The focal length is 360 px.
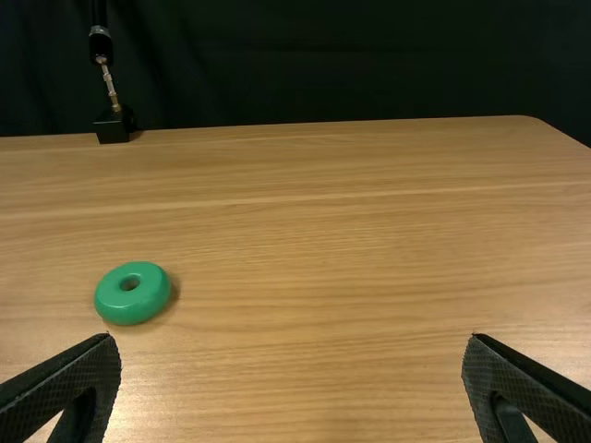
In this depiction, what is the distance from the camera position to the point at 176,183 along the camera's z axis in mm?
452

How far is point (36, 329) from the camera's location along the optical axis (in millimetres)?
277

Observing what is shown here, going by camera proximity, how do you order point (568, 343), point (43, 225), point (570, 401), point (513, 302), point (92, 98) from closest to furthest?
point (570, 401), point (568, 343), point (513, 302), point (43, 225), point (92, 98)

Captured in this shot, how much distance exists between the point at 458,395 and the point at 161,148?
487 mm

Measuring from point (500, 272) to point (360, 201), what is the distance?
0.518ft

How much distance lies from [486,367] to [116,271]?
0.939ft

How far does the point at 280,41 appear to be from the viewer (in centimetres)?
62.3

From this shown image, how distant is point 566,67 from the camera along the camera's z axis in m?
0.65

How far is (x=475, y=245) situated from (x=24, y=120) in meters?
0.82

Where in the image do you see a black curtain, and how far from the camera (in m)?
[368, 65], 0.643 m

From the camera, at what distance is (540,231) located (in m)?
0.36

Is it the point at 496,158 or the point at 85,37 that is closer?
the point at 496,158

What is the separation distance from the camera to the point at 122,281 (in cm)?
29.0

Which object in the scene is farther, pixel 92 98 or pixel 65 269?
pixel 92 98

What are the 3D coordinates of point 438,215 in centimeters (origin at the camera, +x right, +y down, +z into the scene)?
(16.1, -0.8, 38.8)

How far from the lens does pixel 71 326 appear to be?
0.28 m

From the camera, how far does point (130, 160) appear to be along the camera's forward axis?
508 mm

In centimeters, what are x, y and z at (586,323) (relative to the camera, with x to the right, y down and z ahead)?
(22.7, 7.7, 27.1)
